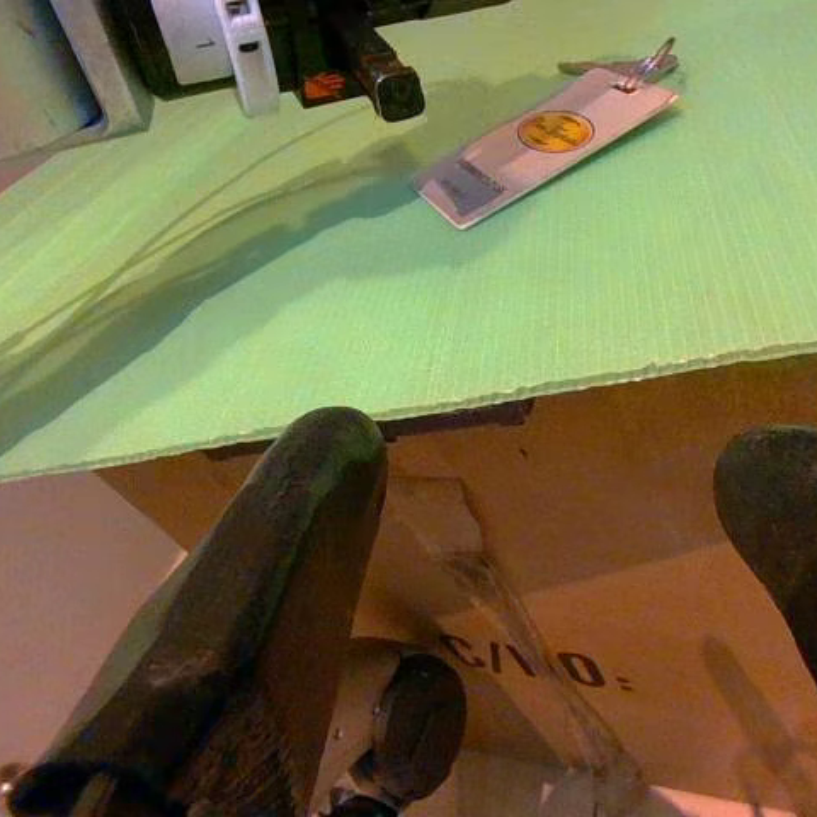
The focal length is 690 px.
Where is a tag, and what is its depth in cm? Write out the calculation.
Position in the image: (543, 145)
Edge pixels: (435, 206), (626, 92)
Span in the image = √((626 − 435)² + (206 − 92)²) = 222 px
True span ≈ 8.0 cm
Depth = focal length × true span ÷ span in the image = 690 × 8.0 ÷ 222 = 24.9 cm
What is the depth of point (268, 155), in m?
0.33
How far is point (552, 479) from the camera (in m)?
0.28
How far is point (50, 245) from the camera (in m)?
0.34
